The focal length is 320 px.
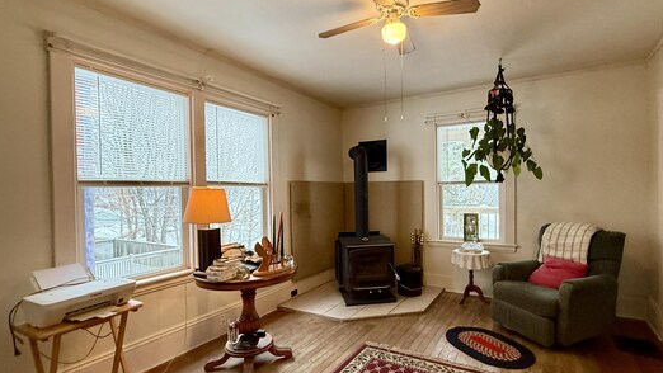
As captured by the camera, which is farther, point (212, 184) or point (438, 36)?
point (212, 184)

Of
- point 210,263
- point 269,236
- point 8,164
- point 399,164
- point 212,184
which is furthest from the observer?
point 399,164

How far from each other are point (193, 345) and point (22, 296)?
4.13 feet

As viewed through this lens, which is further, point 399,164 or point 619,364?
point 399,164

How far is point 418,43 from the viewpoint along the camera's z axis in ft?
9.20

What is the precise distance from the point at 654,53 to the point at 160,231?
15.5 ft

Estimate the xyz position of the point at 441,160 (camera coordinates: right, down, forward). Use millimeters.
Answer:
(1480, -341, 4129)

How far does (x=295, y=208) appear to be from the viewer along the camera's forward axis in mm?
4017

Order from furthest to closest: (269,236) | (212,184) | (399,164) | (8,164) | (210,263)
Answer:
(399,164) → (269,236) → (212,184) → (210,263) → (8,164)

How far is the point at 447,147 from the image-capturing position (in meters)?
4.10

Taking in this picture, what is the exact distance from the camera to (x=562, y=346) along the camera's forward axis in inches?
96.7

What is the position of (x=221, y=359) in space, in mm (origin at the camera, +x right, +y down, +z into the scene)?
(-830, 1336, 2483)

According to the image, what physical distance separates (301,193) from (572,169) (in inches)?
124

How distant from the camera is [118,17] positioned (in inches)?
97.8

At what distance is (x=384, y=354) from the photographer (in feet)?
8.23

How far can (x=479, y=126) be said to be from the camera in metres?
3.86

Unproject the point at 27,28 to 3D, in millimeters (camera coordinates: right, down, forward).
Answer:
(-1791, -934, 2098)

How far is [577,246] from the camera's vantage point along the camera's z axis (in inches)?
109

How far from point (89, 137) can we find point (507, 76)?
3994 millimetres

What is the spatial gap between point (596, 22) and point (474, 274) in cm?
280

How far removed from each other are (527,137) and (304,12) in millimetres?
2846

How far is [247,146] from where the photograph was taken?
3531 mm

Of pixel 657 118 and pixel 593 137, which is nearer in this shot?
pixel 657 118
